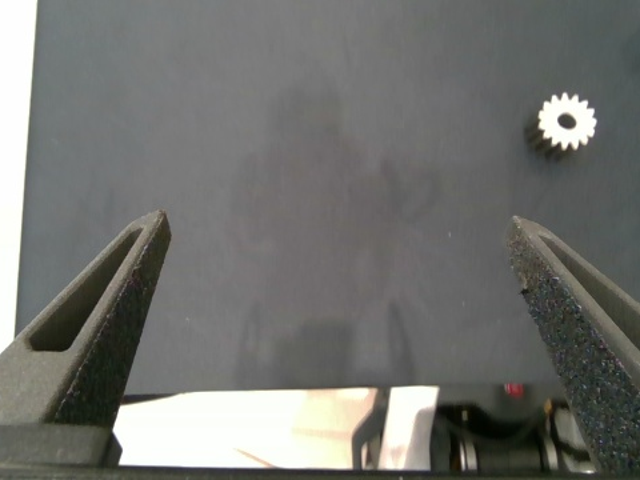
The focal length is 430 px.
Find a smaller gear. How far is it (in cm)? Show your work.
Pixel: (560, 132)
Opposite edges: (545, 154), (581, 100)
Apparent span = sqrt((581 - 545)^2 + (154 - 100)^2) = 65 px
Real span: about 4.7 cm
Distance from the camera = focal length * real span / apparent span = 430 * 4.7 / 65 = 31.1 cm
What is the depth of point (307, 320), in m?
0.339
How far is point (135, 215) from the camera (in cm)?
35.6
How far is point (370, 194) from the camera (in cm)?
35.2
